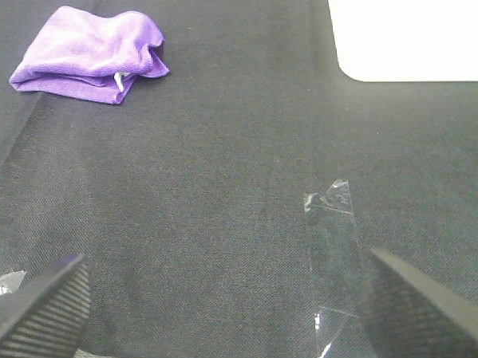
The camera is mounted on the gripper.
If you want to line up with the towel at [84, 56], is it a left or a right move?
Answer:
left
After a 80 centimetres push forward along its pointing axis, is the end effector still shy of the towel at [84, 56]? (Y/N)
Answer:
N
